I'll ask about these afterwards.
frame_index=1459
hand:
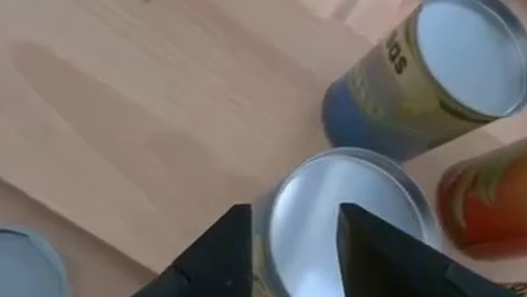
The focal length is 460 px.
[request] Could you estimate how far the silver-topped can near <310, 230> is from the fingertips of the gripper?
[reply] About 5 centimeters
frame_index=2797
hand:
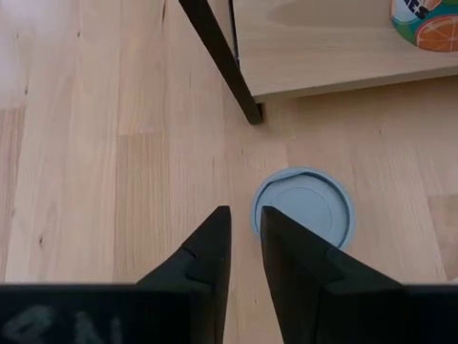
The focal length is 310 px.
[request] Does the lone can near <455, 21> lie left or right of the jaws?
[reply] Right
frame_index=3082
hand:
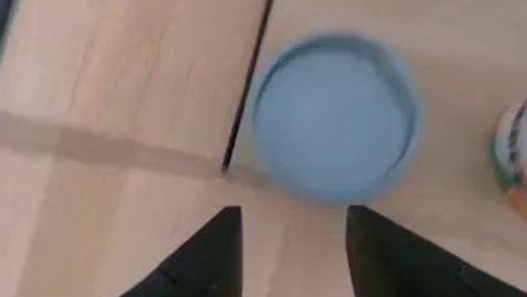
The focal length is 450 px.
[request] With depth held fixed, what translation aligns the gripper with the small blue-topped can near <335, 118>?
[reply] Right 2 centimeters / up 1 centimeter
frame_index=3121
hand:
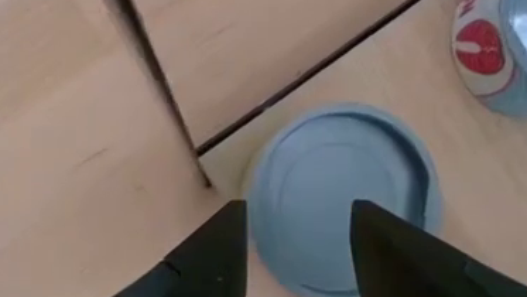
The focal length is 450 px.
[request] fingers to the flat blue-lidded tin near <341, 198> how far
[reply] About 3 centimeters
